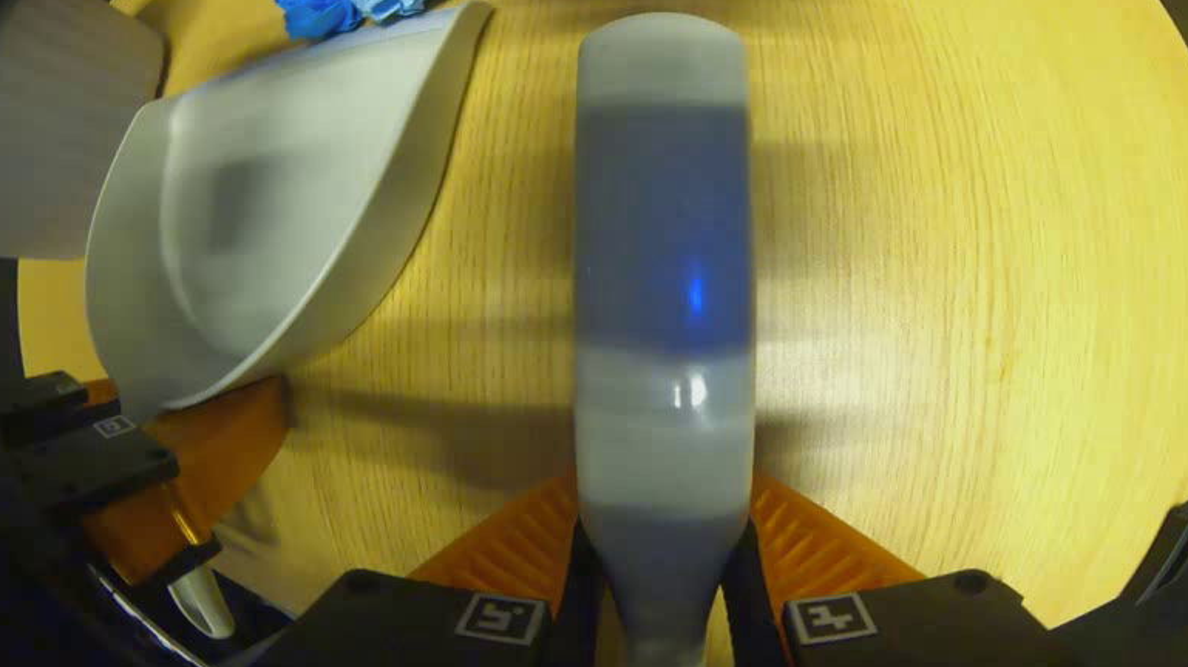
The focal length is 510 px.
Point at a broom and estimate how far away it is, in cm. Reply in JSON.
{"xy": [665, 267], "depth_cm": 9.3}
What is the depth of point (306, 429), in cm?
15.7
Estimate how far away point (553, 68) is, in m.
0.146
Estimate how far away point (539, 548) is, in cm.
9.8
